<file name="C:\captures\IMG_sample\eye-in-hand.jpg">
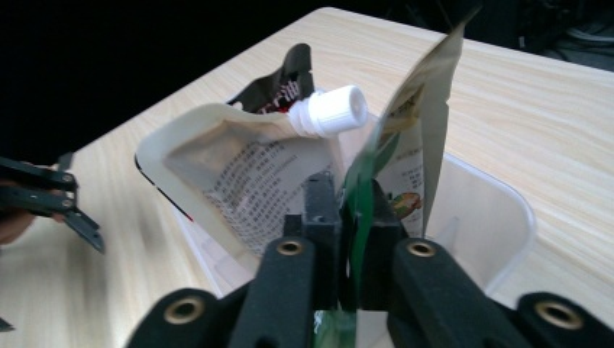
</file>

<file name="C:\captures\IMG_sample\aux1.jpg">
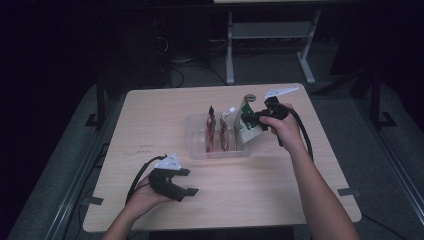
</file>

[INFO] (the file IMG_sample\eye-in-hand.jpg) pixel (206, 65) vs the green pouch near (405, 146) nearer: the green pouch near (405, 146)
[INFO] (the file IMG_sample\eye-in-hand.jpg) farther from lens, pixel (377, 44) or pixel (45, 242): pixel (377, 44)
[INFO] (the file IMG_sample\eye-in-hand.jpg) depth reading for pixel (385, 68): 0.40 m
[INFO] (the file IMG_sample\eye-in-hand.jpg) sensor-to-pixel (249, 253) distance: 0.17 m
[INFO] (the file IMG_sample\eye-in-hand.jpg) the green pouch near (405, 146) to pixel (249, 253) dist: 0.10 m
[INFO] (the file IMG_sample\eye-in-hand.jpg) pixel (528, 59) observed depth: 0.34 m
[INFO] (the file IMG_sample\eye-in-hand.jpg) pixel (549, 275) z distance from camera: 0.20 m
